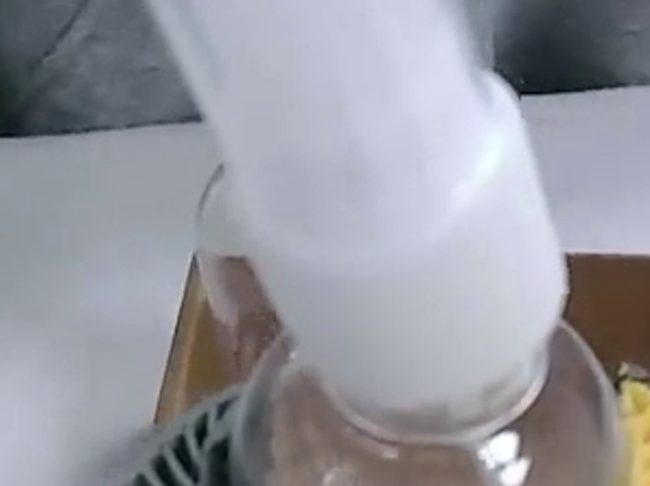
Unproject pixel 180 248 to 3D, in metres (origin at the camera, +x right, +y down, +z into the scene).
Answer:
(-0.046, 0.002, 0.315)

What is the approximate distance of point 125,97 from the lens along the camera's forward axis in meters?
0.317

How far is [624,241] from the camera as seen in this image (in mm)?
317

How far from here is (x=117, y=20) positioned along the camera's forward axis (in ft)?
0.987

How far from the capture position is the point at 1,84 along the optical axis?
323 mm

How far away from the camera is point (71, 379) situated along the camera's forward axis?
273mm

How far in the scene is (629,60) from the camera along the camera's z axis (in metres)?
0.331

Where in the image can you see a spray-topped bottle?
(346,147)

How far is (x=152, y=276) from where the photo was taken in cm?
30.5

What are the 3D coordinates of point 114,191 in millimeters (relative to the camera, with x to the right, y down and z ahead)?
(-70, -17, 336)

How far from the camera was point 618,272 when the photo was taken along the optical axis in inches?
8.82
